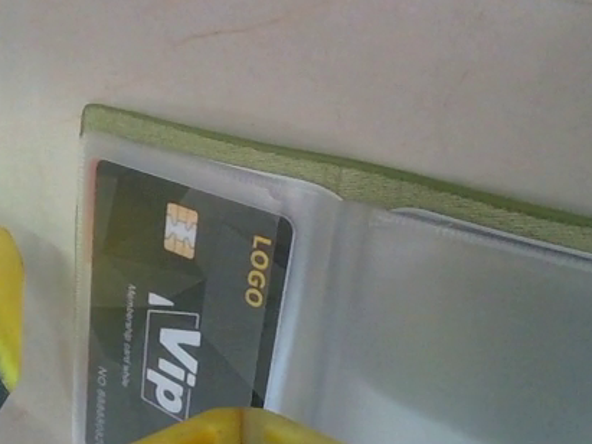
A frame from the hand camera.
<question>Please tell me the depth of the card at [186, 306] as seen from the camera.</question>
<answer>132 mm.</answer>
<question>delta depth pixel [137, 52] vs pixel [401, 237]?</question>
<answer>28 mm.</answer>
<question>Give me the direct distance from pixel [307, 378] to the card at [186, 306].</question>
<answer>34 mm.</answer>
